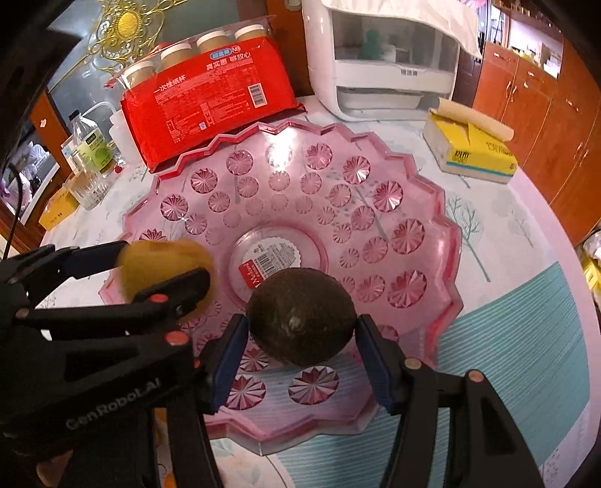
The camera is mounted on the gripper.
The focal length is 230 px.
what is distance of the spot at pixel x=484, y=365 to the camera
(Unit: centimetres) Answer: Roughly 13.6 centimeters.
Relative to the camera, is the spot at pixel x=429, y=321 nearer than the spot at pixel x=422, y=122? Answer yes or no. Answer: Yes.
Check whether the distance from the camera to the spot at pixel x=181, y=217 exceeds 10 centimeters. Answer yes or no. Answer: Yes.
the depth at the spot at pixel x=345, y=180 (centimetres)? Answer: Roughly 21.0 centimeters.
how far between the spot at pixel x=422, y=122 and the spot at pixel x=345, y=180
(Unit: centimetres) Answer: Roughly 28.4 centimeters.
Let me know the depth of the spot at pixel x=283, y=198. (Unit: centimetres) Answer: Roughly 23.3 centimeters.
